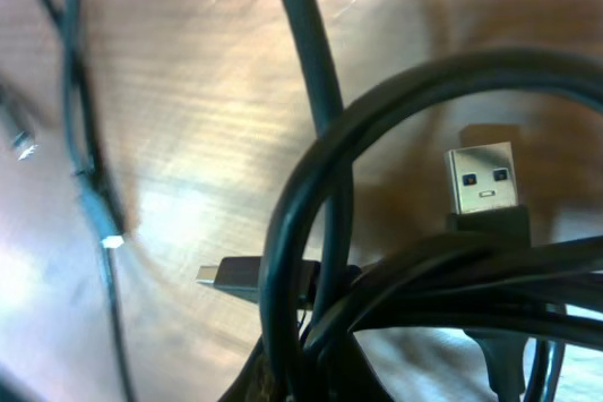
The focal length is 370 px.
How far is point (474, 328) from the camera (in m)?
0.079
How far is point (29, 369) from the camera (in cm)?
39.9
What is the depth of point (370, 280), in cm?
7.9
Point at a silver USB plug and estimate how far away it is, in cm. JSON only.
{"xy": [483, 185], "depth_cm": 7.6}
